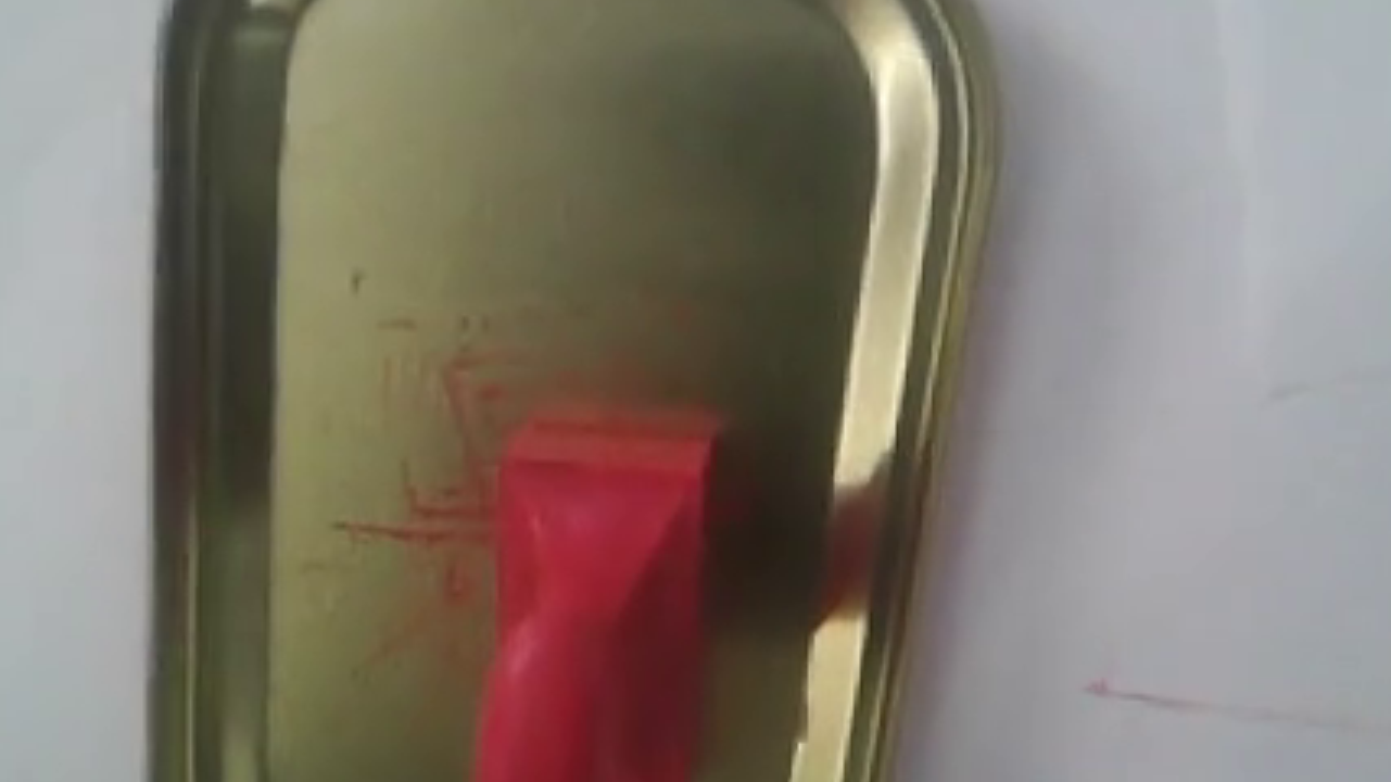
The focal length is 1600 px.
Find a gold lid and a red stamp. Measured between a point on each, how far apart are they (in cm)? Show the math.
Gold lid: at (265, 399), depth ≈ 18.8 cm
Red stamp: at (601, 643), depth ≈ 14.4 cm
Difference across the image ≈ 4.8 cm
Depth difference = 18.8 − 14.4 = 4.4 cm
Straight-line distance = √(difference across the image² + depth difference²) = √(4.8² + 4.4²) = 6.5 cm
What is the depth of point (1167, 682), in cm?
18.0
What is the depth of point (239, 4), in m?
0.177
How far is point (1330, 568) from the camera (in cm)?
17.5
